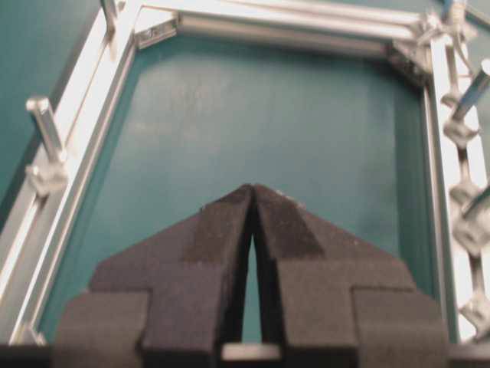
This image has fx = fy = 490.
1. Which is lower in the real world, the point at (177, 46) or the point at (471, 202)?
The point at (177, 46).
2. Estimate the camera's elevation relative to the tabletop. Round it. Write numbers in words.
Thirty centimetres.
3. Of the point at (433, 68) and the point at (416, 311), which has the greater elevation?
The point at (416, 311).
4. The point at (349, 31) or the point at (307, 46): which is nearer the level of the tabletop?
The point at (307, 46).
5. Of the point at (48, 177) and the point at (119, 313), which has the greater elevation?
The point at (119, 313).
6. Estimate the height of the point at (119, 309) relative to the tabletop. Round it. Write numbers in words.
Twenty-four centimetres.
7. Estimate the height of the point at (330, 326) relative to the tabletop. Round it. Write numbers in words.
Twenty-four centimetres.
